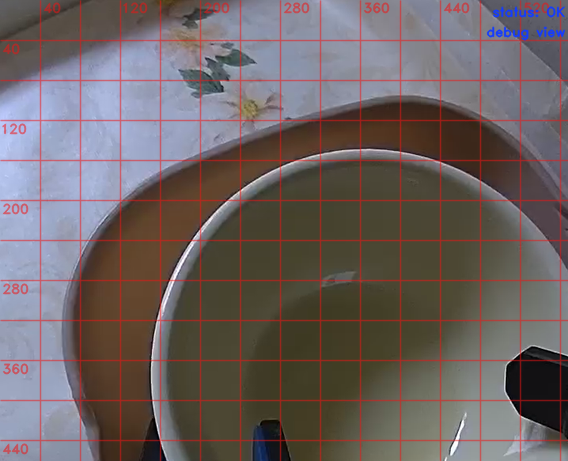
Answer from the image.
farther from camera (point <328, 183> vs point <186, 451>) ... point <328, 183>
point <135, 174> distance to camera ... 18 cm
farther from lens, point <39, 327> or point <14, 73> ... point <14, 73>
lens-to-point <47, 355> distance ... 15 cm
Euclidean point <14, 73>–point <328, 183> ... 18 cm
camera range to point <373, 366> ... 12 cm
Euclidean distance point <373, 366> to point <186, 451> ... 6 cm
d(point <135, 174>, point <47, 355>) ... 8 cm
